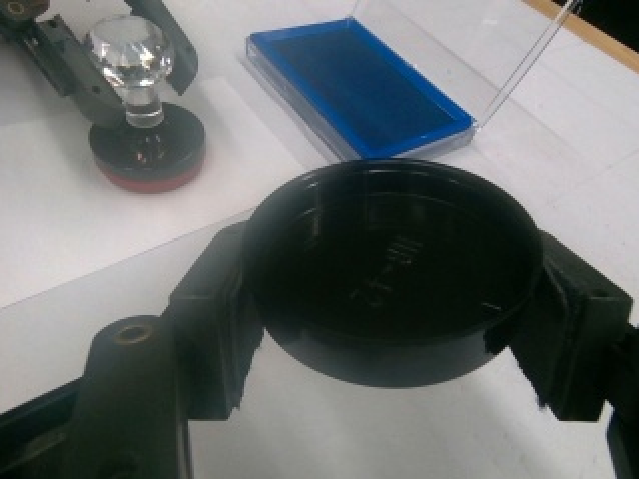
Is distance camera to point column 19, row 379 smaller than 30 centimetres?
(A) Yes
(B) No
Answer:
(A)
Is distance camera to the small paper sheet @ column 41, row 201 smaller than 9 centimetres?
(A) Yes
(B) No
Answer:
(B)
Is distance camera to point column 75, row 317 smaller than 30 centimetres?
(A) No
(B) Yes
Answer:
(B)
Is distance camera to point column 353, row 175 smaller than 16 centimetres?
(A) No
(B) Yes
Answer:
(B)
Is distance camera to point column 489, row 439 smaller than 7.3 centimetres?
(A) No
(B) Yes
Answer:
(A)
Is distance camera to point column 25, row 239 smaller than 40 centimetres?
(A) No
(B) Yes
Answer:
(B)
